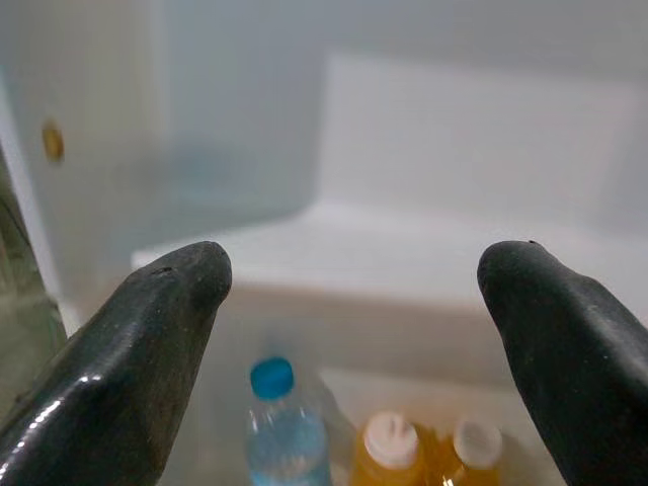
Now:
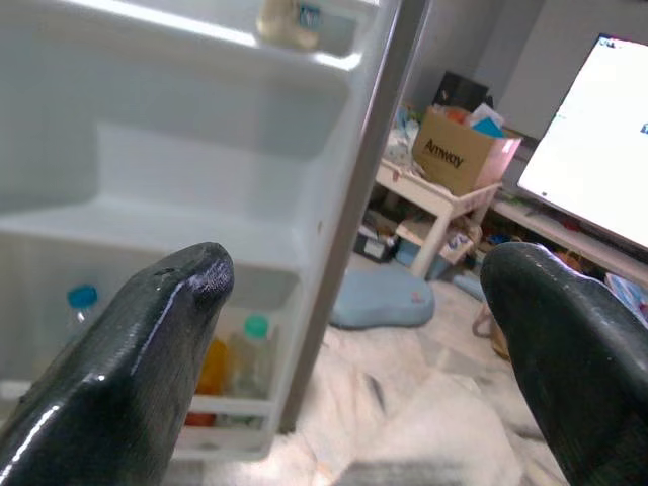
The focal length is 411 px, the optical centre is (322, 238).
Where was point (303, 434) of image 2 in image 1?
out of view
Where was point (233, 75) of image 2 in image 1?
out of view
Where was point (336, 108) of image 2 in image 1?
out of view
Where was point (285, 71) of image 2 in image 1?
out of view
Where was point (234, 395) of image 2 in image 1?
out of view
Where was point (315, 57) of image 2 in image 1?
out of view
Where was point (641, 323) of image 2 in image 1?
on the gripper
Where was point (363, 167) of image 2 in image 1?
out of view
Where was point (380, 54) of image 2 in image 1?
out of view
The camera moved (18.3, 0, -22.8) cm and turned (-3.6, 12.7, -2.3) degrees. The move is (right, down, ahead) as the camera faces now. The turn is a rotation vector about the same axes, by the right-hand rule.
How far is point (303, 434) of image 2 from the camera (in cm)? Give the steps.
In image 1: out of view, so can't triangulate
Estimated depth: about 95.8 cm
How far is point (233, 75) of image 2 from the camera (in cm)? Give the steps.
In image 1: out of view, so can't triangulate
Estimated depth: about 38.3 cm
